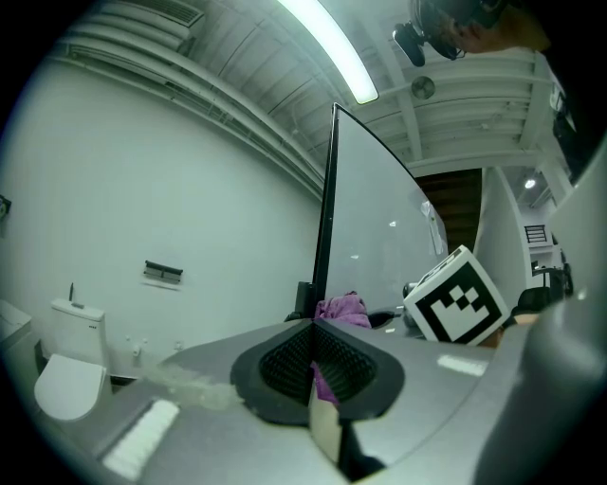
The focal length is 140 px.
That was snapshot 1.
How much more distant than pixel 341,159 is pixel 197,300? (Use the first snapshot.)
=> 66.7 centimeters
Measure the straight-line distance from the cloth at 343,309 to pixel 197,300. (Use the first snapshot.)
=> 128.8 centimeters
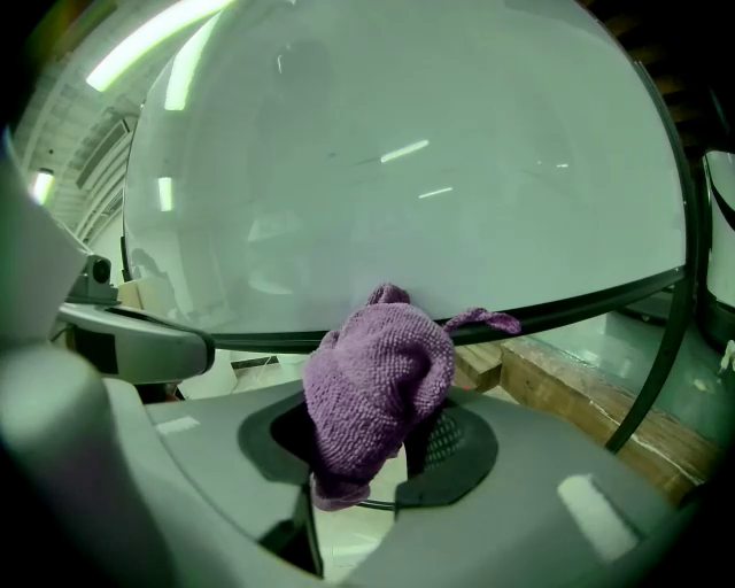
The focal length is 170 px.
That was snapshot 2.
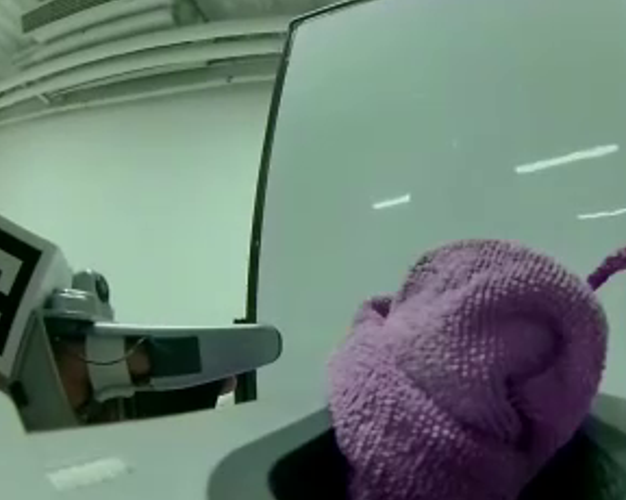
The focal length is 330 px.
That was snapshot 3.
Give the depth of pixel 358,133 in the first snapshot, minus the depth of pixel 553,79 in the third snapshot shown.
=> 7.8 centimeters
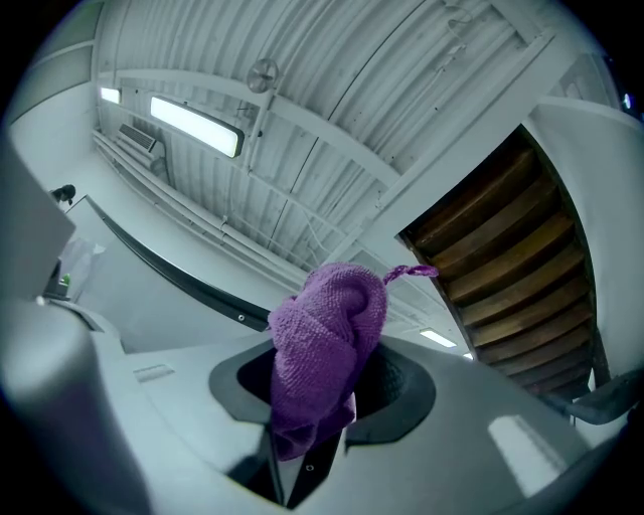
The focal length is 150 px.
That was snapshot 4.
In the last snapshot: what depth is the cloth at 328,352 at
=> 5.5 centimeters
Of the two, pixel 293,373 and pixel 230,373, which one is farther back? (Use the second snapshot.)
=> pixel 230,373
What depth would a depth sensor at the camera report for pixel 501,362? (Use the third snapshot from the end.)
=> 78.2 centimeters
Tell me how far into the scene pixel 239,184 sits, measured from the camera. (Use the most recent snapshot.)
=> 135.8 centimeters
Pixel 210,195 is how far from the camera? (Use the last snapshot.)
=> 155.2 centimeters
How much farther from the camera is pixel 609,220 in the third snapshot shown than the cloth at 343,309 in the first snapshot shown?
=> 7.6 centimeters
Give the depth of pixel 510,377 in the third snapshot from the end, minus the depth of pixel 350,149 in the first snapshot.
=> 39.4 centimeters
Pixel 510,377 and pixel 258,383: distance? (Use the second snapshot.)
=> 184.7 centimeters
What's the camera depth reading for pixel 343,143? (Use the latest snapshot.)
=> 77.1 centimeters
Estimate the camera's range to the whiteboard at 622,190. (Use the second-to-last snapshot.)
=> 24.4 centimeters
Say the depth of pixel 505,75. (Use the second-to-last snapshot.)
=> 34.0 centimeters
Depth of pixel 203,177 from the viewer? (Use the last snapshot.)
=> 138.6 centimeters
